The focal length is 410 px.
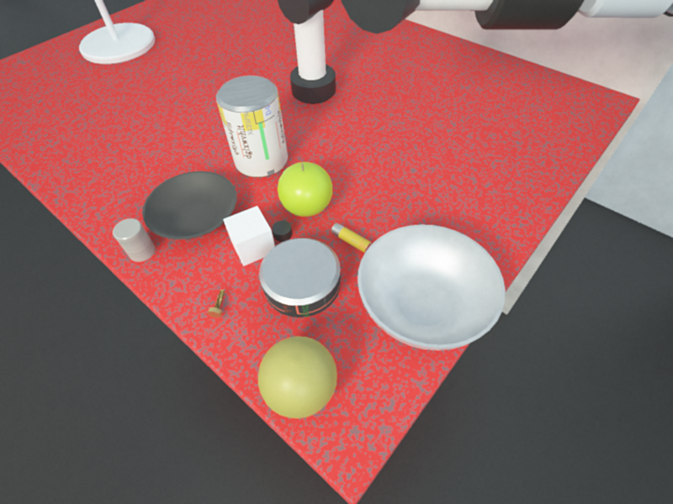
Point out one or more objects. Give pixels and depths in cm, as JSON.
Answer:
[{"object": "cylinder", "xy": [134, 239], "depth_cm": 44.9}, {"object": "bowl", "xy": [189, 205], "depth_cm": 52.5}, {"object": "battery", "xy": [351, 237], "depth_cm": 47.6}, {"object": "can", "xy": [300, 277], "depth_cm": 41.8}]

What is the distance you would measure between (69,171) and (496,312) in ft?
1.919

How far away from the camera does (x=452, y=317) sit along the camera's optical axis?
42.1 cm

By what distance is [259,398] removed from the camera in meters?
0.381

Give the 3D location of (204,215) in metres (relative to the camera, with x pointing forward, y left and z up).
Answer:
(0.514, 0.166, 0.046)

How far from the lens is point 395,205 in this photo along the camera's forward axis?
522mm

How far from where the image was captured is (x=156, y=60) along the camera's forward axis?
751 millimetres

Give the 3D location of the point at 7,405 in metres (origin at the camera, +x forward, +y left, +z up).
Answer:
(1.087, 0.873, -0.408)

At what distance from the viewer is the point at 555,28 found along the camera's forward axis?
307 millimetres

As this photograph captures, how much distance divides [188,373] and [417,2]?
1.088 m

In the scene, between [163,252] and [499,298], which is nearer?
[499,298]

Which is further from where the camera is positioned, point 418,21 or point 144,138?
point 418,21

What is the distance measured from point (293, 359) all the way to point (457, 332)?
0.170 metres

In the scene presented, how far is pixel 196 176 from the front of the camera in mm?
535

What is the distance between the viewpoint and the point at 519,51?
2.363 ft

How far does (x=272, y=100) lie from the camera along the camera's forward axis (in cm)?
48.2

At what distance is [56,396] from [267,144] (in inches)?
40.43

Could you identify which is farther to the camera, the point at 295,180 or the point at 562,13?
the point at 295,180
